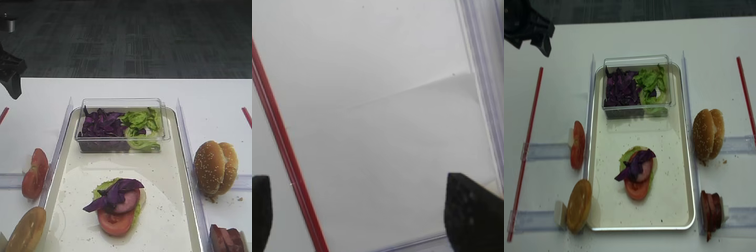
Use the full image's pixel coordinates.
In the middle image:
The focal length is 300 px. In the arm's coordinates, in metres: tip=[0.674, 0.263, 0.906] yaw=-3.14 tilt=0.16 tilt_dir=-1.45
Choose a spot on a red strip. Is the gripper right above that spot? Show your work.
Red strip: pixel (285, 144)
Spot straight below the gripper: (358, 127)
Error right in the picture: about -0.060 m
Error up in the picture: about -0.014 m
Picture right, in the arm's axes = (cos(yaw), sin(yaw)) = (cos(-3.14), sin(-3.14)) = (-1.000, -0.002)
Picture up, in the arm's axes = (-sin(yaw), cos(yaw)) = (0.002, -1.000)
Move = error right * picture right + error up * picture up = -0.060 * (-1.000, -0.002) + (-0.014) * (0.002, -1.000) = (0.060, 0.014) m
Goal = tip + move = (0.674, 0.263) + (0.060, 0.014) = (0.734, 0.277) m
Distance to move = sqrt(0.060^2 + 0.014^2) = 0.062 m
Lined up (within 0.02 m)? 0.062 >= 0.02, so no
